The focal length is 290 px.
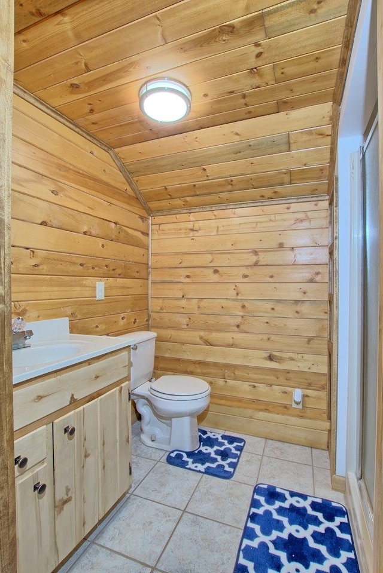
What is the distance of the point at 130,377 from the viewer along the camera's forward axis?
5.23 ft

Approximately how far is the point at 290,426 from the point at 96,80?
262 cm

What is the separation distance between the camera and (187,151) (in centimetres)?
204

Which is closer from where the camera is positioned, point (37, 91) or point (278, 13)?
point (278, 13)

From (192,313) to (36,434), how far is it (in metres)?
1.68

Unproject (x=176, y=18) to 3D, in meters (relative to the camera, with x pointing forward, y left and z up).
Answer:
(1.17, 0.06, 1.09)

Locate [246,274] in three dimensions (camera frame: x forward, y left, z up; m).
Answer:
(2.41, -0.46, 0.10)

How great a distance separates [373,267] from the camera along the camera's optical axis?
4.50 ft

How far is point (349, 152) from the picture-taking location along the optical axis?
63.7 inches

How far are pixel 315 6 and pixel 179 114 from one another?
0.74 meters

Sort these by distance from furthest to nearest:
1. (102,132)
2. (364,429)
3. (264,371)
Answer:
1. (264,371)
2. (102,132)
3. (364,429)

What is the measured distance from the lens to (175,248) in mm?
2650

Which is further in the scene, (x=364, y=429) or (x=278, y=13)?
(x=364, y=429)

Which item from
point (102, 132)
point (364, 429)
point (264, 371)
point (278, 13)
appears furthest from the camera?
point (264, 371)

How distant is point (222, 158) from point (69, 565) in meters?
2.40

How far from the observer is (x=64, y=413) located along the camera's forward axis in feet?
3.82

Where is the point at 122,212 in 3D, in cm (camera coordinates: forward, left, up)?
(233, 56, 60)

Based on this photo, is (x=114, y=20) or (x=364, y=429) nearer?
(x=114, y=20)

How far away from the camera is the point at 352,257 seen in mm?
1616

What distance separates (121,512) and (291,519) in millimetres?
891

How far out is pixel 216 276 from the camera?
2502 mm

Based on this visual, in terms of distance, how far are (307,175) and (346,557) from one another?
219cm

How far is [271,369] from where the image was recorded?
2322 mm
